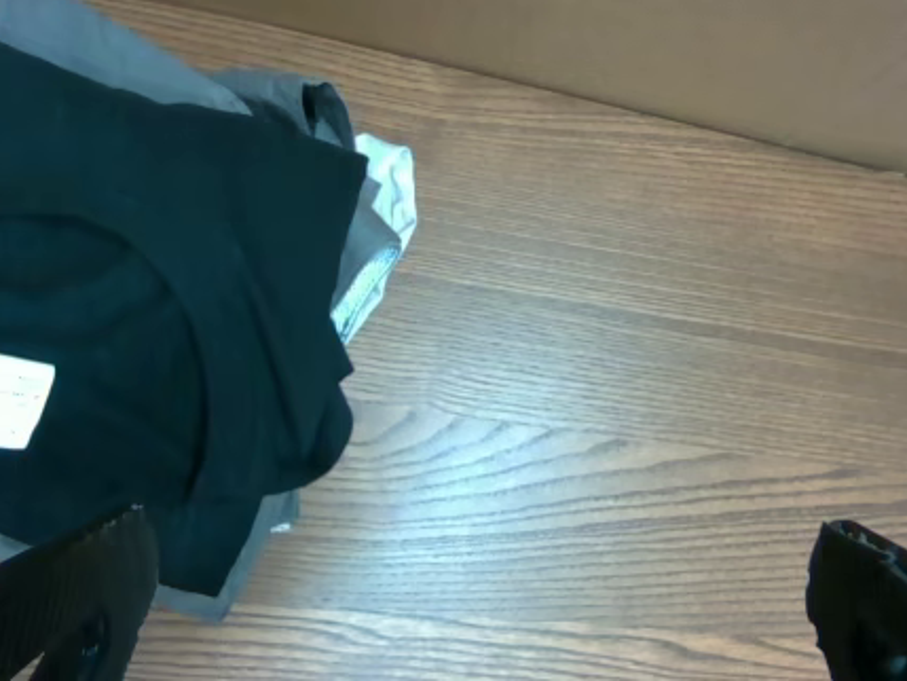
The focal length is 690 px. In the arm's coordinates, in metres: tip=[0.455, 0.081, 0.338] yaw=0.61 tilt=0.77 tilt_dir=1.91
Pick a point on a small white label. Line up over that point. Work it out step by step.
Small white label: pixel (11, 383)
Spot straight below the gripper: (338, 508)
Offset right in the image ~ -0.136 m
Offset up in the image ~ 0.048 m
Image right, in the arm's axes = (cos(yaw), sin(yaw)) = (cos(0.61), sin(0.61)) = (0.820, 0.573)
Image up, in the arm's axes = (-sin(yaw), cos(yaw)) = (-0.573, 0.820)
Move = offset right * image right + offset up * image up = -0.136 * (0.820, 0.573) + 0.048 * (-0.573, 0.820) = (-0.139, -0.039) m
Goal = tip + move = (0.455, 0.081) + (-0.139, -0.039) = (0.316, 0.042) m
Distance to move = sqrt((-0.139)**2 + (-0.039)**2) = 0.144 m
Lined up to begin with (within 0.02 m)? 0.144 >= 0.02, so no
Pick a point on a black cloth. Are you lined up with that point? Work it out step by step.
Black cloth: pixel (91, 229)
Spot straight below the gripper: (338, 508)
Offset right in the image ~ -0.119 m
Offset up in the image ~ 0.115 m
Image right, in the arm's axes = (cos(yaw), sin(yaw)) = (cos(0.61), sin(0.61)) = (0.820, 0.573)
Image up, in the arm's axes = (-sin(yaw), cos(yaw)) = (-0.573, 0.820)
Move = offset right * image right + offset up * image up = -0.119 * (0.820, 0.573) + 0.115 * (-0.573, 0.820) = (-0.163, 0.026) m
Goal = tip + move = (0.455, 0.081) + (-0.163, 0.026) = (0.292, 0.107) m
Distance to move = sqrt((-0.163)**2 + 0.026**2) = 0.165 m
Lined up (within 0.02 m)? 0.165 >= 0.02, so no
